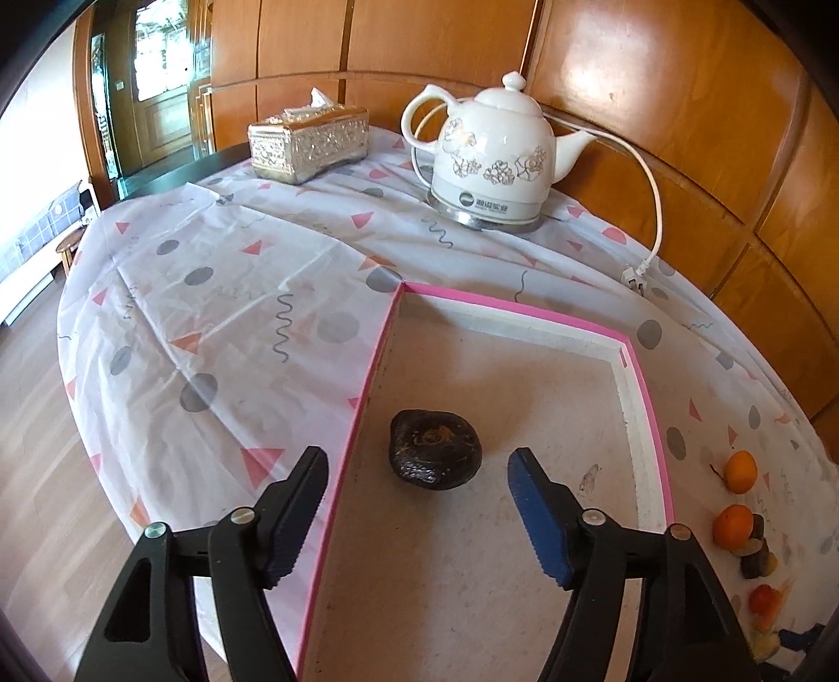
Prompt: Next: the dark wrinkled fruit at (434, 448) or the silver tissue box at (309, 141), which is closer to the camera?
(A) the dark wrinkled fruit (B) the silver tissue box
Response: (A)

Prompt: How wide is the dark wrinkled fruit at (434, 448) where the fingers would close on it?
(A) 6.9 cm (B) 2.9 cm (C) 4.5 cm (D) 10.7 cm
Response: (C)

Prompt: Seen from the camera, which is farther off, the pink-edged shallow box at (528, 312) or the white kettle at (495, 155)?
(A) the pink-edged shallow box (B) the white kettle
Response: (B)

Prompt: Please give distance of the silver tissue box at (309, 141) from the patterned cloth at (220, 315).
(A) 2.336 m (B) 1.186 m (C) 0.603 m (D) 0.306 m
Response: (D)

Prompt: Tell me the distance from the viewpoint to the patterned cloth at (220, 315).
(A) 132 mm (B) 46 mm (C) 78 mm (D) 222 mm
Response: (D)

